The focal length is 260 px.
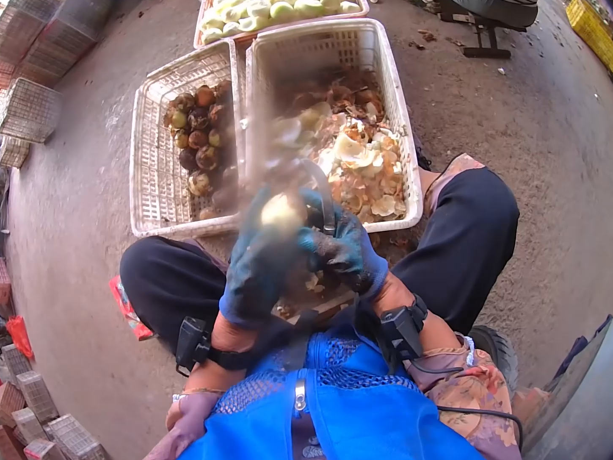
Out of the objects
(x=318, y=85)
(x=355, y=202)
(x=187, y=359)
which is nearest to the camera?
(x=187, y=359)

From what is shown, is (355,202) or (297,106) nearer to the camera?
(355,202)

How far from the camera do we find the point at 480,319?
0.661 m

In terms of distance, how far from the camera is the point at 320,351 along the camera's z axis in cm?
32.9

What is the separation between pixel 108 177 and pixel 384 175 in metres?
1.129

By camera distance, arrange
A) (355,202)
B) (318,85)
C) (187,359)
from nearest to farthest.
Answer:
(187,359), (355,202), (318,85)

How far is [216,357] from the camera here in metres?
0.302

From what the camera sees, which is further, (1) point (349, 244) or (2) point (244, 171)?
(2) point (244, 171)

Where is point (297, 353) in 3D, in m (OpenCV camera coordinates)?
(-0.010, 0.165, 0.320)

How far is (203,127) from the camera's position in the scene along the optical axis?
74.9cm

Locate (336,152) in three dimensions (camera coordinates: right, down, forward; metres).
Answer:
(0.063, -0.161, 0.523)

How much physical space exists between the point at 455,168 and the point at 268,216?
35.4 cm

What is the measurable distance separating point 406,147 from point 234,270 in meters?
0.381

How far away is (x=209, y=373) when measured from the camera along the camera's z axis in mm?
301

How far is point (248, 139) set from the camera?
0.524 metres

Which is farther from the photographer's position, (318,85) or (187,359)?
(318,85)

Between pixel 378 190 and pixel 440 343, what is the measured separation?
332 mm

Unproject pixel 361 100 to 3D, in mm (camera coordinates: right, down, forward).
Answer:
(153, -342, 625)

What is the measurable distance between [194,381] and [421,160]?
68.6cm

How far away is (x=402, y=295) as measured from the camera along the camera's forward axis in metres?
0.304

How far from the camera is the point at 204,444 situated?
166 millimetres

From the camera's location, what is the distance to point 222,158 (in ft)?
2.658

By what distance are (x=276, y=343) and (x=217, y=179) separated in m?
0.586
